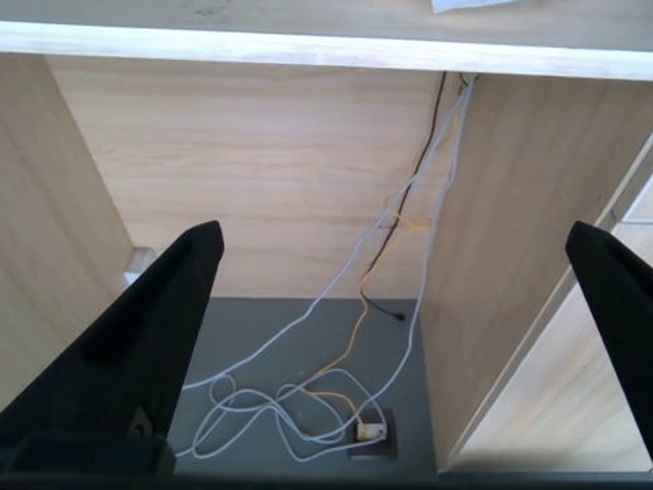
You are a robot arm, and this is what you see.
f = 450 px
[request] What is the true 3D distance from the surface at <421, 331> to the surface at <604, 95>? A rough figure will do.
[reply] Roughly 865mm.
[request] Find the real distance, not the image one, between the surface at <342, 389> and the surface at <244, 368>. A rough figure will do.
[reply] Roughly 249mm.
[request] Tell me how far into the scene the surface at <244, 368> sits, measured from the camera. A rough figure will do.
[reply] Roughly 1146mm.
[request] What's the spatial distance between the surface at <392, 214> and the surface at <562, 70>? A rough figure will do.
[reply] Roughly 768mm.
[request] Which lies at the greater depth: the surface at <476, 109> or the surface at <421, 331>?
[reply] The surface at <421, 331>.
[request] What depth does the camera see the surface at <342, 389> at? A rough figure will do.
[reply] Roughly 1097mm.
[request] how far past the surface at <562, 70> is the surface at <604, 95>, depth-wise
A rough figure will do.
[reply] Roughly 146mm.
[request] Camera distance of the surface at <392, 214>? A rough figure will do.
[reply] Roughly 1016mm.
